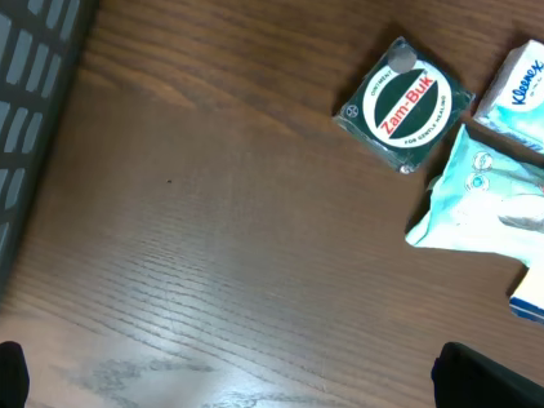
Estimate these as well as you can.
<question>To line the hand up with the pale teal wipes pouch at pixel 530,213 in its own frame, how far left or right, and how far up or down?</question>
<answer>Right by 0.188 m, down by 0.037 m</answer>
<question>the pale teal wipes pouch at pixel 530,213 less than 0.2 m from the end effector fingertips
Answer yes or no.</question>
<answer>No</answer>
